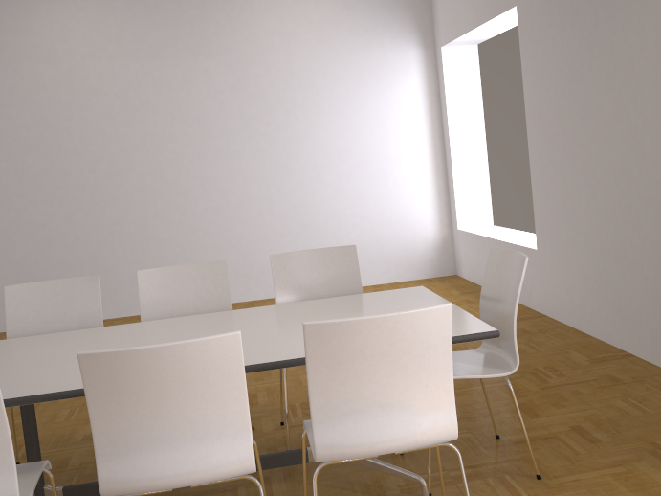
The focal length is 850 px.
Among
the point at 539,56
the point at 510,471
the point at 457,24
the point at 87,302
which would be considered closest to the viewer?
the point at 510,471

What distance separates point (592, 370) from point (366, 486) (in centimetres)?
198

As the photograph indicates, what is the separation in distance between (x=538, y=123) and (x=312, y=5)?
11.2 ft

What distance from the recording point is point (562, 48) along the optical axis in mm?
5743

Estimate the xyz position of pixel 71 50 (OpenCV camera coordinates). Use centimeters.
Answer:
(-259, -198, 858)

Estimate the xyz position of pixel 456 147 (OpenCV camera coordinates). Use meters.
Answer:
(1.34, -1.06, 8.93)

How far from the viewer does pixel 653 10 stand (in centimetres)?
449

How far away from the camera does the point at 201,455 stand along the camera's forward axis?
265 cm

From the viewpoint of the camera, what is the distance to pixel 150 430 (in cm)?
262

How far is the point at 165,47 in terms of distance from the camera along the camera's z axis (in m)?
8.69

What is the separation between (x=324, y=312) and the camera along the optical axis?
3.86m

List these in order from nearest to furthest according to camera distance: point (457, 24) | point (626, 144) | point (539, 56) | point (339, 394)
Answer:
1. point (339, 394)
2. point (626, 144)
3. point (539, 56)
4. point (457, 24)

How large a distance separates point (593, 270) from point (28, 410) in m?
3.75

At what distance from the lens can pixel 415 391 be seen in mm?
2719

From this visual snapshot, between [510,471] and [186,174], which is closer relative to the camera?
[510,471]

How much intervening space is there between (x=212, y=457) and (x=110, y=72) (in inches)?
264

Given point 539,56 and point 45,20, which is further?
point 45,20

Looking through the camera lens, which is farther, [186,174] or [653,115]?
[186,174]

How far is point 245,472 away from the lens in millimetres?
2703

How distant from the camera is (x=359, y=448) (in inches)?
107

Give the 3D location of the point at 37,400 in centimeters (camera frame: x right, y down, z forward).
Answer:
(-98, 51, 294)

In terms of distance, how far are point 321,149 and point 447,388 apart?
21.1ft

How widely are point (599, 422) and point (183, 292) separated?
2.23 metres
